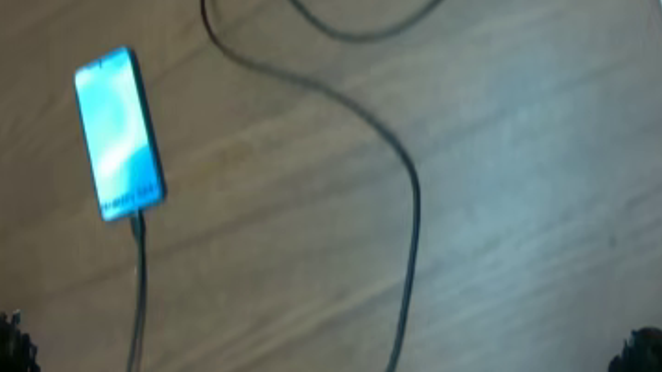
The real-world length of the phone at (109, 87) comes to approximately 15.7cm.
